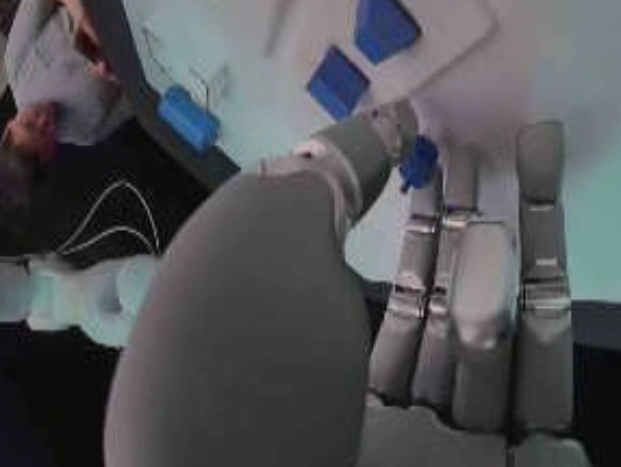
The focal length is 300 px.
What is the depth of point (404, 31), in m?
0.089
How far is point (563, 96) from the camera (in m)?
0.085
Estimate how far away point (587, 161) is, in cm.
9.7
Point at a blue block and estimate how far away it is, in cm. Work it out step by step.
Pixel: (387, 27)
Edge pixels: (358, 5), (403, 49)
Span in pixels = sqrt((403 - 358)^2 + (49 - 5)^2) = 63 px
Actual span ≈ 1.9 cm
Depth = focal length * actual span / span in pixels = 300 * 1.9 / 63 = 9.0 cm
